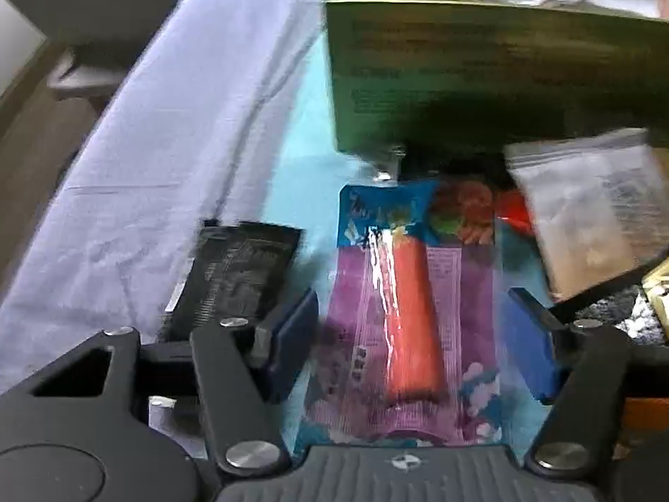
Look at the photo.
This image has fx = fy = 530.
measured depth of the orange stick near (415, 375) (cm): 13
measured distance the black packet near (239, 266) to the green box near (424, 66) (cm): 9
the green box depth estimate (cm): 19
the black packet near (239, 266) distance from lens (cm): 16
